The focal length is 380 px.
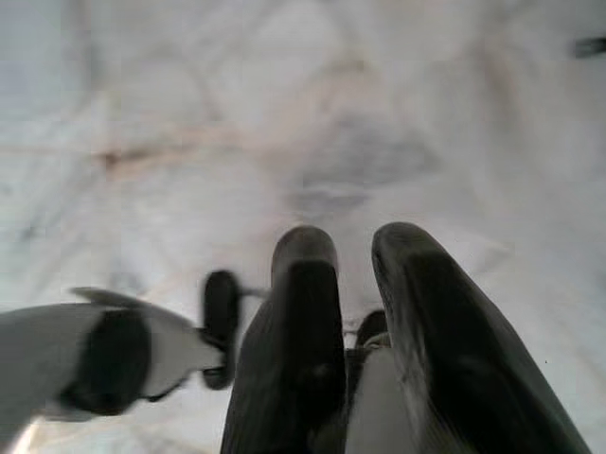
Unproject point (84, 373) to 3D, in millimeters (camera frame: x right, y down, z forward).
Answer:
(-159, 109, 277)

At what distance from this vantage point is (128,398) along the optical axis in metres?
0.31

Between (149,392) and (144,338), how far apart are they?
59 mm

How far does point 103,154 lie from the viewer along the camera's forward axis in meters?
0.73

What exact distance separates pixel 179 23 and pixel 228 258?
50.0 cm

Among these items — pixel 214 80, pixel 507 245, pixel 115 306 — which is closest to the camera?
pixel 115 306

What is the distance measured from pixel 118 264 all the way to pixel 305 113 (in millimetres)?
430

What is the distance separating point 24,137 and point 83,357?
28.13 inches

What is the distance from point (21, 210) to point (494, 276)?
2.876ft

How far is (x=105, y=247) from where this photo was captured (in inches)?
27.08

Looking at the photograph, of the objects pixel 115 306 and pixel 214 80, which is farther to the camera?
pixel 214 80

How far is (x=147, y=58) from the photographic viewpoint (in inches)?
30.40

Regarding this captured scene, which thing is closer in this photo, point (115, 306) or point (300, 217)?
point (115, 306)

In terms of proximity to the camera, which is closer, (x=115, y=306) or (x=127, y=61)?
(x=115, y=306)

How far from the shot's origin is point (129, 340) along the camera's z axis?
31.5 cm

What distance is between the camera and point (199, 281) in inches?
26.31

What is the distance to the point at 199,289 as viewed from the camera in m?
0.67

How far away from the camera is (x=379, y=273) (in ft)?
0.31

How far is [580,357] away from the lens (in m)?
0.60

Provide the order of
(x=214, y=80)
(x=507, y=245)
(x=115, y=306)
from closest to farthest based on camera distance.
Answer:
(x=115, y=306)
(x=507, y=245)
(x=214, y=80)

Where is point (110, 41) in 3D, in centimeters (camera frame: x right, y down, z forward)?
(-40.5, -38.5, 79.5)

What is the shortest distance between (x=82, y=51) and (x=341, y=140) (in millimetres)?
592

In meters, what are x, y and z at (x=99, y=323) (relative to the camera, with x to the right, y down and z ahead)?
(-0.158, 0.077, 0.296)
